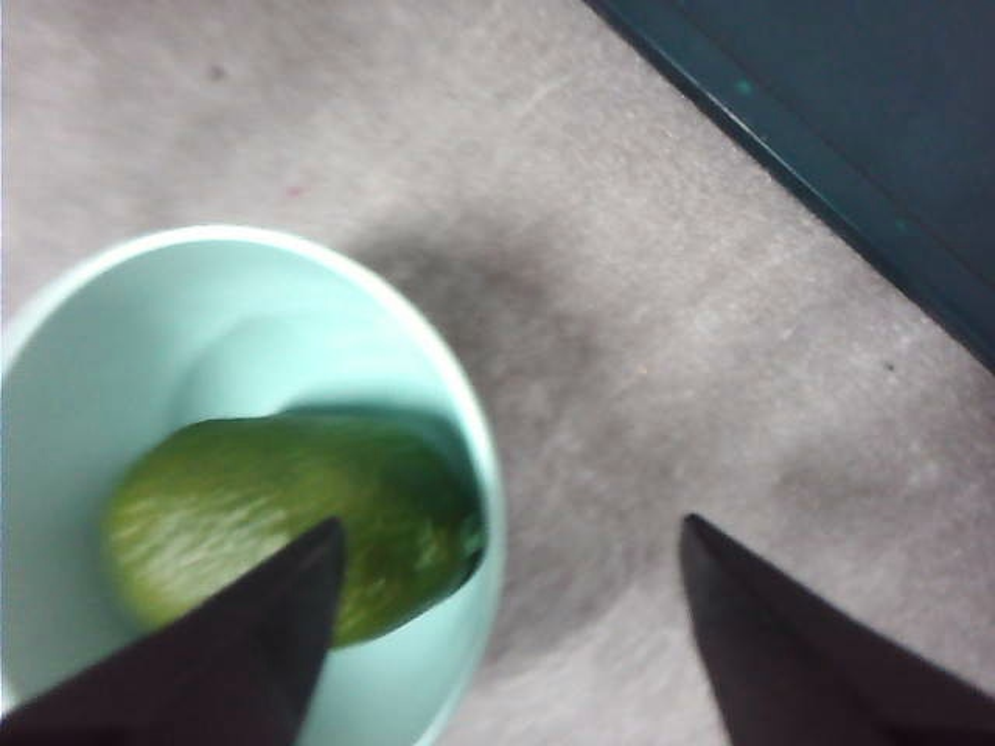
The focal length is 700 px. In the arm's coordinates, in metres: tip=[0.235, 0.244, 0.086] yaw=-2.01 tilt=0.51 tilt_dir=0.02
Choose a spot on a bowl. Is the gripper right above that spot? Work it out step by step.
Bowl: at (467, 404)
Going straight down, the gripper lands at: (568, 504)
Error right in the image ≈ -0.011 m
Error up in the image ≈ 0.024 m
Image right, in the arm's axes = (cos(yaw), sin(yaw)) = (cos(-2.01), sin(-2.01)) = (-0.425, -0.905)
Image up, in the arm's axes = (-sin(yaw), cos(yaw)) = (0.905, -0.425)
Move = error right × image right + error up × image up = -0.011 × (-0.425, -0.905) + 0.024 × (0.905, -0.425) = (0.026, 0.000) m
New position = tip + move = (0.235, 0.244) + (0.026, 0.000) = (0.261, 0.244) m
Length of the move = √(0.026² + 0.000²) = 0.026 m
Lined up (within 0.02 m)? 0.026 ≥ 0.02, so no
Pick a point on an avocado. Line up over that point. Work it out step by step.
Avocado: at (272, 521)
Going straight down, the gripper lands at: (568, 504)
Error right in the image ≈ -0.052 m
Error up in the image ≈ 0.001 m
Image right, in the arm's axes = (cos(yaw), sin(yaw)) = (cos(-2.01), sin(-2.01)) = (-0.425, -0.905)
Image up, in the arm's axes = (-sin(yaw), cos(yaw)) = (0.905, -0.425)
Move = error right × image right + error up × image up = -0.052 × (-0.425, -0.905) + 0.001 × (0.905, -0.425) = (0.023, 0.047) m
New position = tip + move = (0.235, 0.244) + (0.023, 0.047) = (0.258, 0.291) m
Length of the move = √(0.023² + 0.047²) = 0.052 m
Lined up to begin with (within 0.02 m)? 0.052 ≥ 0.02, so no
